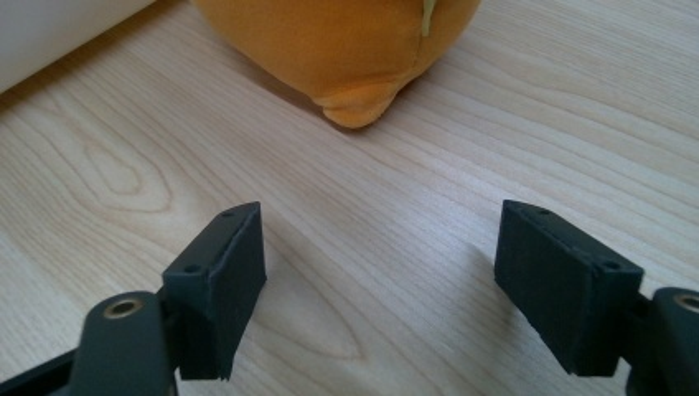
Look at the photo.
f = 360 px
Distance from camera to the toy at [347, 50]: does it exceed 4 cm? Yep
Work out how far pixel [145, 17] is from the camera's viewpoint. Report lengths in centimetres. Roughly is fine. 17 cm.
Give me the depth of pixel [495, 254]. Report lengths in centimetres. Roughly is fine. Around 11 cm.
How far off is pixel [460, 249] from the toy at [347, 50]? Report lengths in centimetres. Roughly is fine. The distance is about 7 cm.
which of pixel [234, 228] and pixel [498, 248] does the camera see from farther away I'd go with pixel [498, 248].
